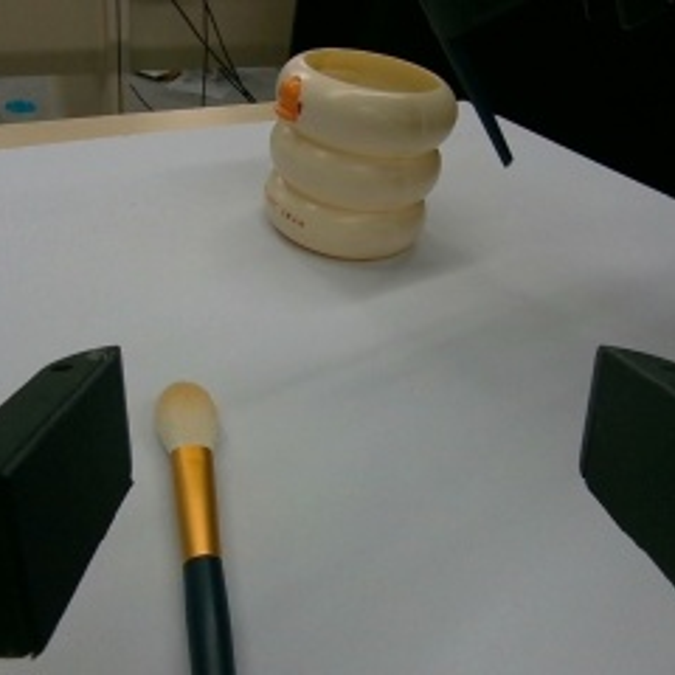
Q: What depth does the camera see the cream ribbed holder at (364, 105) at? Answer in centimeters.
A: 30.8
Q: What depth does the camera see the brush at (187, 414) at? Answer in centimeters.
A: 23.6
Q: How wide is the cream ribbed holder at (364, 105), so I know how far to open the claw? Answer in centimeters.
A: 9.9
